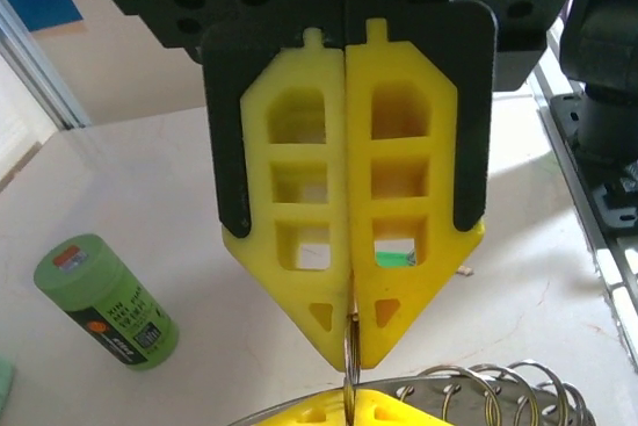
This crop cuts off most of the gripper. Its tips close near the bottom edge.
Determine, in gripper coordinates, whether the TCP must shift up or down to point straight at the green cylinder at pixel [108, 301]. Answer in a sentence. In the gripper's frame, pointing straight at the green cylinder at pixel [108, 301] requires the gripper to move down.
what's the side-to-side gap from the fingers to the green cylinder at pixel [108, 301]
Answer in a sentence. To be in line with the green cylinder at pixel [108, 301], the fingertips should slide 16.2 cm left.
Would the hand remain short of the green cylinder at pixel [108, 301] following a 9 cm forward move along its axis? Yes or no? Yes
